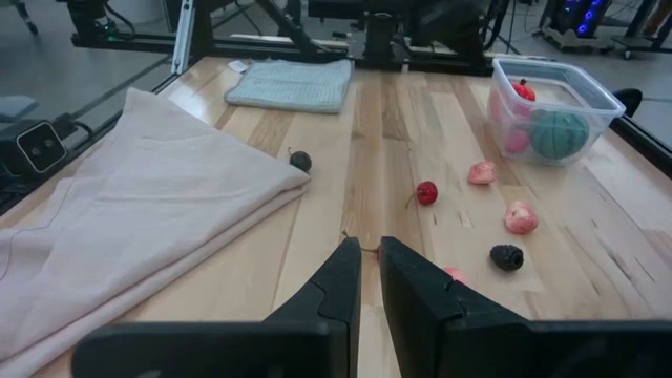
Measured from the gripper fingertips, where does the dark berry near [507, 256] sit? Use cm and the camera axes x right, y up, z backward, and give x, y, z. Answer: (13.2, -3.7, -17.5)
